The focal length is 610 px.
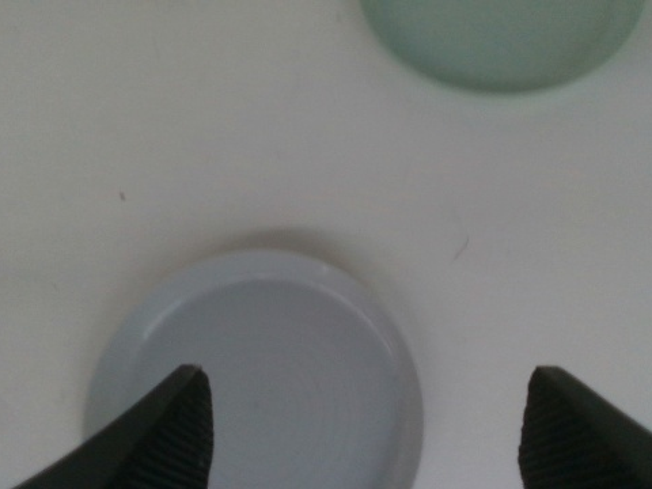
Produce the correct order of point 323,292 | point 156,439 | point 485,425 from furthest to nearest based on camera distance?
point 323,292 > point 485,425 > point 156,439

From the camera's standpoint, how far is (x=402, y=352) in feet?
1.12

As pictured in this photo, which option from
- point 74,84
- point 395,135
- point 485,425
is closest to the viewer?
point 485,425

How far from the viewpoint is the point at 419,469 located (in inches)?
12.73

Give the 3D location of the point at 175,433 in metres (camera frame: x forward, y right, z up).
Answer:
(0.097, -0.024, -0.030)

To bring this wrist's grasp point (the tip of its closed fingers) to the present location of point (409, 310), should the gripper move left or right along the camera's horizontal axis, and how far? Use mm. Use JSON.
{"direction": "right", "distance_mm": 41}

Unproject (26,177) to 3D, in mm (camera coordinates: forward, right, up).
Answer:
(392, -190, 43)

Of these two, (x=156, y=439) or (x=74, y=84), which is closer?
(x=156, y=439)

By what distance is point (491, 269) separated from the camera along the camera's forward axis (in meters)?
0.35

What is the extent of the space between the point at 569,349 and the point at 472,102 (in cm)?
15.9

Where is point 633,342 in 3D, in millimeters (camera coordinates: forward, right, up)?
(334, 166, -53)

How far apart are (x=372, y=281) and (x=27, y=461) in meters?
0.22

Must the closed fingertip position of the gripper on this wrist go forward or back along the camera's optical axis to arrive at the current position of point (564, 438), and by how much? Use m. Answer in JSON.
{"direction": "back", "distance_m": 0.020}

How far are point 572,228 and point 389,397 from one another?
0.14 metres

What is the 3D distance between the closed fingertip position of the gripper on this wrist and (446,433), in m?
0.23

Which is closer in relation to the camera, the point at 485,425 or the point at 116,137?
the point at 485,425

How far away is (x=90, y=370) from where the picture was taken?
0.35 metres

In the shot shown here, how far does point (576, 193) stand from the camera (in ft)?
1.19

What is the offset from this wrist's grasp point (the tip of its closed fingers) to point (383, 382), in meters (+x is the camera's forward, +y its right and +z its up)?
(0.216, 0.024, -0.043)

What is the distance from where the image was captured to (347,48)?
1.318 feet

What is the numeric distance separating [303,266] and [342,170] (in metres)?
0.07

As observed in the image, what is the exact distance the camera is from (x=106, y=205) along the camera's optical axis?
384mm

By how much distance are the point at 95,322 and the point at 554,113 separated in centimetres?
30.3

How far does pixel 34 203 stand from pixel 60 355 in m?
0.10

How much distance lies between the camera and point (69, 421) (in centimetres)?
34.8

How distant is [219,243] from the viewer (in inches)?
14.59

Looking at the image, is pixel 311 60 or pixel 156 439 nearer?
pixel 156 439
